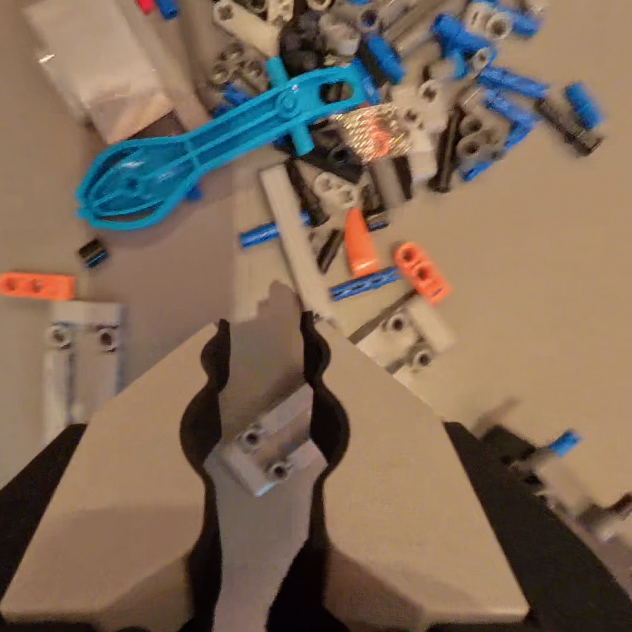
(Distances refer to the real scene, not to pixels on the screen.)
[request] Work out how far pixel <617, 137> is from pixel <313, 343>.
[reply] 139 mm.
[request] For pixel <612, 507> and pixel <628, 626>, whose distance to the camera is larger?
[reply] Pixel <612, 507>.
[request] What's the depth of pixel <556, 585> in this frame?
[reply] 66 mm.
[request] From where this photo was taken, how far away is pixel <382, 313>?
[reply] 185 mm.
